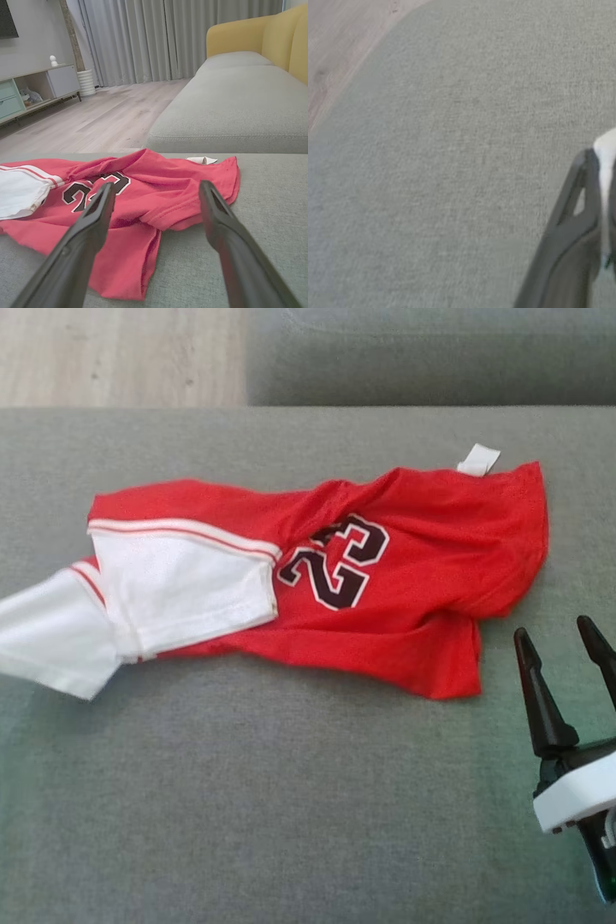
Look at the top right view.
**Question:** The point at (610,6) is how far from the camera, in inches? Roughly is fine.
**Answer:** The point at (610,6) sits about 11 inches away.

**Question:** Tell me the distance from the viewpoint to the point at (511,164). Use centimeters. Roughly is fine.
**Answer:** Roughly 21 centimeters from the viewpoint.

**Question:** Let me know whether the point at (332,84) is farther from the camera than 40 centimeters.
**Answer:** Yes.

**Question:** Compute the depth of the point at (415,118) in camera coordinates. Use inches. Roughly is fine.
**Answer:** Somewhere near 10 inches.

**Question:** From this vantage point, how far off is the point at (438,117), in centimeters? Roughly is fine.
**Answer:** Around 25 centimeters.

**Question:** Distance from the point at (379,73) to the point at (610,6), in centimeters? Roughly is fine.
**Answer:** Somewhere around 17 centimeters.

